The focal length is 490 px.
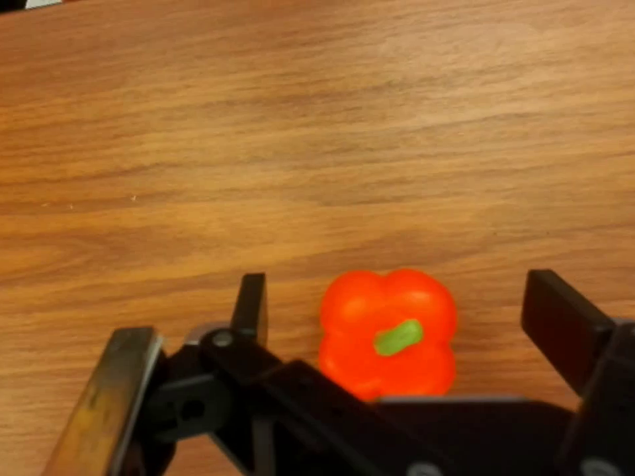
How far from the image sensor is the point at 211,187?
0.228 metres

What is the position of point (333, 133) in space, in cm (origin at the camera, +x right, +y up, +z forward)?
(0.7, 4.7, 22.0)

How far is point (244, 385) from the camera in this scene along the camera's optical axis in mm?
95

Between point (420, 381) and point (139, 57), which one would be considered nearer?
point (420, 381)

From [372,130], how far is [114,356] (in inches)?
5.95

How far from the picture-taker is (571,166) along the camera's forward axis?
0.669 ft

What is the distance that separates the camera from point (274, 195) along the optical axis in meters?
0.223

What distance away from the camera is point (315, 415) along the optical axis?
0.083 meters

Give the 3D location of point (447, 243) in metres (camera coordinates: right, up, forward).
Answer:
(0.056, -0.002, 0.210)

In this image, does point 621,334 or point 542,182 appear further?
point 542,182

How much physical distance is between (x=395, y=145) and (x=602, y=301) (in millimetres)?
107

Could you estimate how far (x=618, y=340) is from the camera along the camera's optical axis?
4.58 inches

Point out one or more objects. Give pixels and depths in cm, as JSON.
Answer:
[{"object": "pepper", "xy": [388, 324], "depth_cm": 17.7}]

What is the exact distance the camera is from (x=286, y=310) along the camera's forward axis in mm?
220

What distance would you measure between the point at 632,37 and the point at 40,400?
314 mm

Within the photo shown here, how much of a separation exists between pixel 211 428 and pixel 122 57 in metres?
0.195

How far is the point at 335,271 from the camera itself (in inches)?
8.56

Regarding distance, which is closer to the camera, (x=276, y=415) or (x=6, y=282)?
(x=276, y=415)
